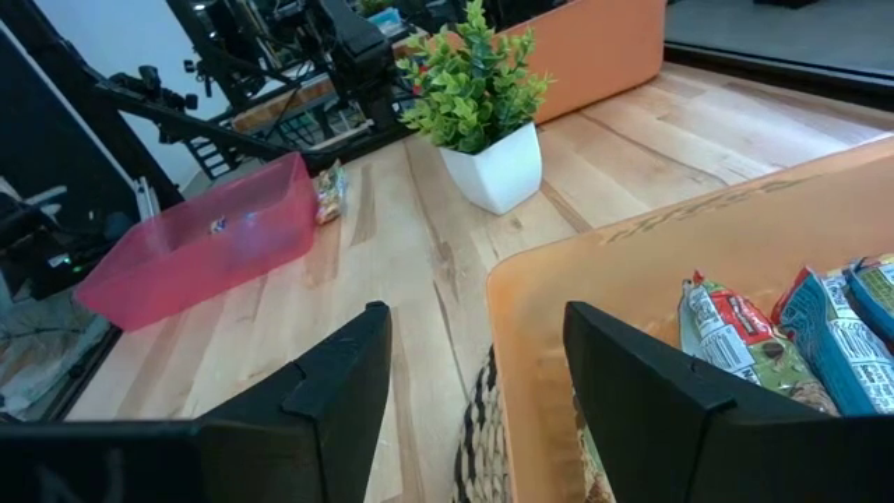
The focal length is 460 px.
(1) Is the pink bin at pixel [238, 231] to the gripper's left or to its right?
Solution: Pretty sure it's left.
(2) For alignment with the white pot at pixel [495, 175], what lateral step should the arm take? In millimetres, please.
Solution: Should be 32 mm right.
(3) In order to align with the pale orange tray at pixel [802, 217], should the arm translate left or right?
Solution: Right, as far as I can tell.
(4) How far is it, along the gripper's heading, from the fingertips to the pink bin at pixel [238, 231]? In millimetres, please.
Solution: It's 350 mm.
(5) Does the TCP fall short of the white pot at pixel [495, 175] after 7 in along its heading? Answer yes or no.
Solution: Yes.
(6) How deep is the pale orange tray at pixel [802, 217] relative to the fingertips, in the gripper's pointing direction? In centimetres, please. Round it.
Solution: 11 cm.
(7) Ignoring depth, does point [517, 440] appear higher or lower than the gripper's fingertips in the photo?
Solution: In the photo, point [517, 440] appears lower than the gripper's fingertips.
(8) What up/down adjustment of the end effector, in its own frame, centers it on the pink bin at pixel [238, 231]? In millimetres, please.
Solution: The gripper should go 95 mm down.
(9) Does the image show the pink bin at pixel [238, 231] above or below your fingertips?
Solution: The pink bin at pixel [238, 231] appears above the fingertips in the image.
